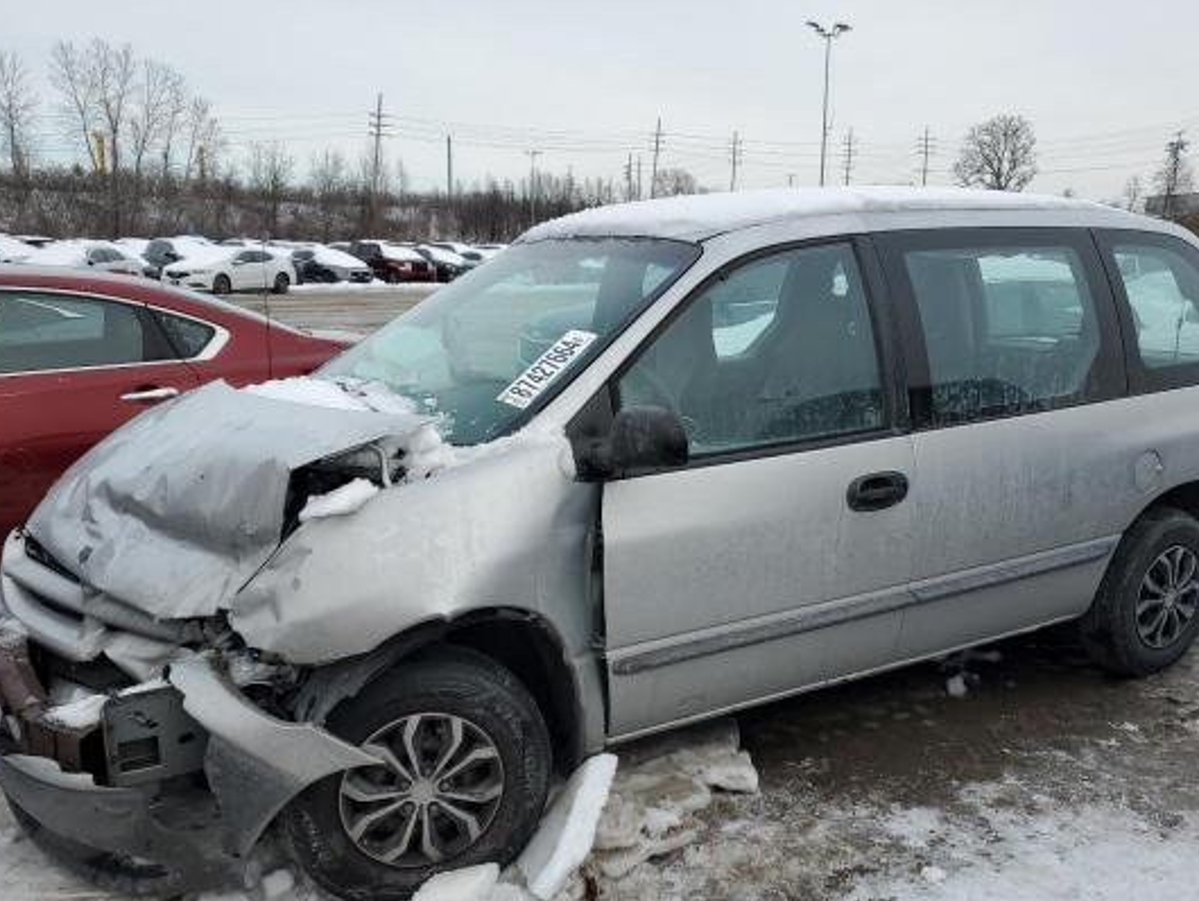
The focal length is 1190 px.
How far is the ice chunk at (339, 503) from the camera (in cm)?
284.6
